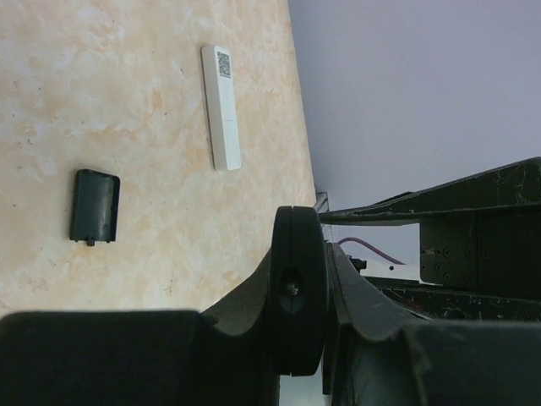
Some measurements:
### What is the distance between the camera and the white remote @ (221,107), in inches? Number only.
17.8

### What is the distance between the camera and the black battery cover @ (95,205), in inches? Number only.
12.1

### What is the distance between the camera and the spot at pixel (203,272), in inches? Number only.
17.6

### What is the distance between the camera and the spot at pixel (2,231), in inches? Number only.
10.0

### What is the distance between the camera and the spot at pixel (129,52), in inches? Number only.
13.8

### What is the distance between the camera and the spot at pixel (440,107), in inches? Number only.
27.8

